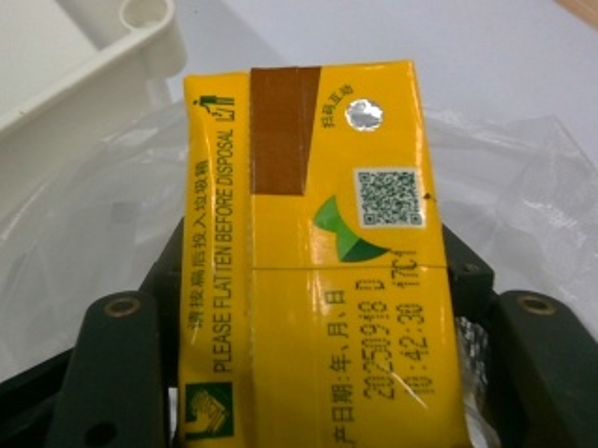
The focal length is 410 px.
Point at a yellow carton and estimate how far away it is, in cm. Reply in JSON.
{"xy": [317, 370], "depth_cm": 6.6}
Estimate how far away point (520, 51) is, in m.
0.223
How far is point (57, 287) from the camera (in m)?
0.164
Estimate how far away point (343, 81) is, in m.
0.083
